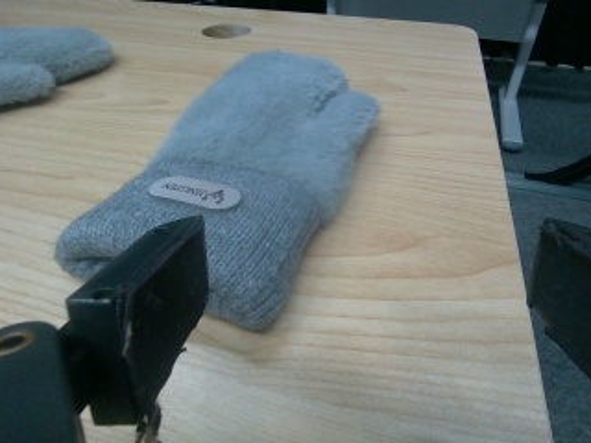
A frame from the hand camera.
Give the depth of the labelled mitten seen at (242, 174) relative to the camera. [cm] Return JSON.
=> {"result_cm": 17.1}
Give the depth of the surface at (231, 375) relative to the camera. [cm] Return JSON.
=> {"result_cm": 13.4}
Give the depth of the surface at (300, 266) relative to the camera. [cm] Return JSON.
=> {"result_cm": 16.9}
